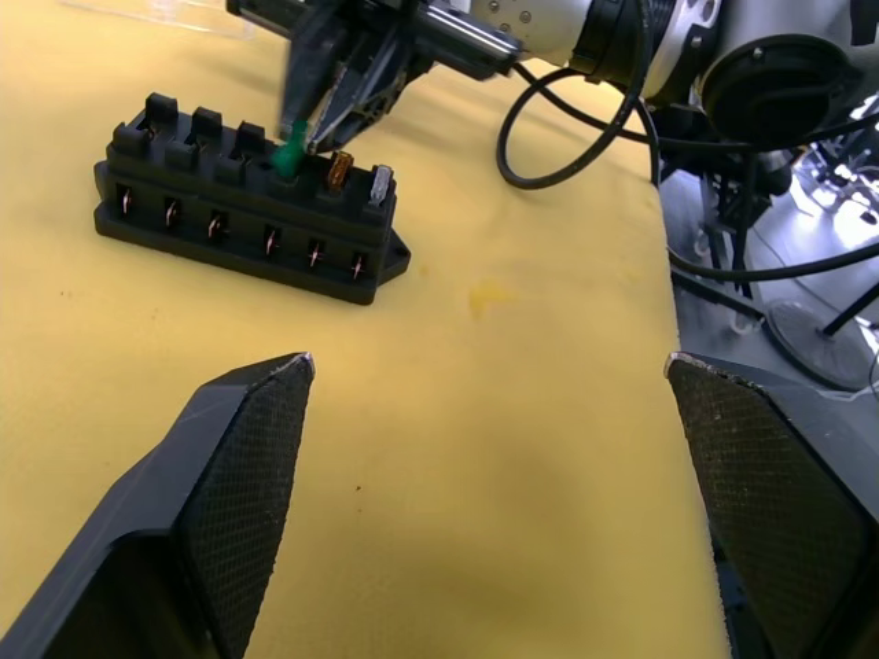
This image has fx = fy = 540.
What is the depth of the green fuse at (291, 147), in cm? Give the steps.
Actual span ≈ 1.9 cm
Edges: (280, 174), (303, 121)
Span in the image = √((303 - 280)² + (174 - 121)²) = 58 px
Distance = focal length · actual span / span in the image = 540 · 1.9 / 58 = 17.7 cm
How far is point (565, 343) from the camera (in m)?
0.22
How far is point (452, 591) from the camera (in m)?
0.14
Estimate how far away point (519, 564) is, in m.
0.14
